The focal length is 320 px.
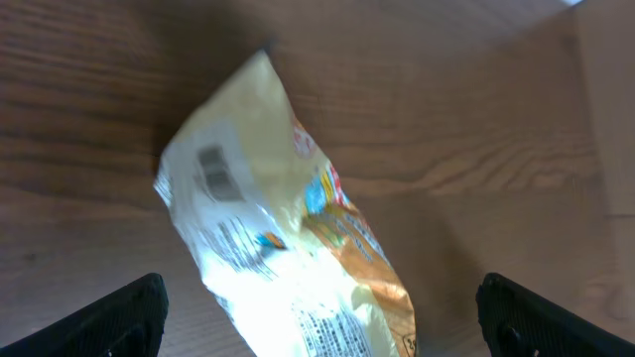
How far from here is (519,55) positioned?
475 millimetres

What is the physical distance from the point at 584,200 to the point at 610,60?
272 millimetres

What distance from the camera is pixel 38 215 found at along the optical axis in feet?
0.528

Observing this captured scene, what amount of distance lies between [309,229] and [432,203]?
0.214 m

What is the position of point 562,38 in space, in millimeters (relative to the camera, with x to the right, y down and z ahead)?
(439, -256, 577)

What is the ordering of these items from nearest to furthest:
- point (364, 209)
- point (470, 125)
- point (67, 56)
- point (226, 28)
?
point (67, 56)
point (226, 28)
point (364, 209)
point (470, 125)

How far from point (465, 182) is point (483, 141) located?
7.0cm

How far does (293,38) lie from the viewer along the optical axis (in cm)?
25.9

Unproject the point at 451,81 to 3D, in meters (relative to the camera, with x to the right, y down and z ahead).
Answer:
(0.153, -0.113, 0.371)

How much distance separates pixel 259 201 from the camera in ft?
0.450

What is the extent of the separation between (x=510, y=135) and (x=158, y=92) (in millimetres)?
424

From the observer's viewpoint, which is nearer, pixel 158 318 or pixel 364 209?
pixel 158 318

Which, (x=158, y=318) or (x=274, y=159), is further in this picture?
(x=274, y=159)

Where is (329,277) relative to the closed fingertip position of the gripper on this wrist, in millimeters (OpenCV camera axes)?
(6, 11, 52)

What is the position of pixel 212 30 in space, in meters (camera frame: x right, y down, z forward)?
(-0.075, -0.104, 0.223)

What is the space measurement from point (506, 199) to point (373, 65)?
249 millimetres

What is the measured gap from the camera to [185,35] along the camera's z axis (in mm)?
212

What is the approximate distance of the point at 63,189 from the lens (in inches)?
6.60

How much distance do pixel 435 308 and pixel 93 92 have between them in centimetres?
32.3

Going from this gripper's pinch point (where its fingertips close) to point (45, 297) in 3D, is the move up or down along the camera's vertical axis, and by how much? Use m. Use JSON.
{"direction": "down", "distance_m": 0.025}

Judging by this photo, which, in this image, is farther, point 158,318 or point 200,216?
point 200,216

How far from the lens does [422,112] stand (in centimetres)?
33.5

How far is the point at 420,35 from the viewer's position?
1.145ft

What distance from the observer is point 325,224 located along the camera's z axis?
155 mm

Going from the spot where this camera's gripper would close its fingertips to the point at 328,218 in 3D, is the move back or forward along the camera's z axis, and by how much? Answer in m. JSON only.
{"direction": "forward", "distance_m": 0.062}

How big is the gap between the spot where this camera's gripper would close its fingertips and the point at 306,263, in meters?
0.051

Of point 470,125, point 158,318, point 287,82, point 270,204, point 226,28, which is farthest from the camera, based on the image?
point 470,125
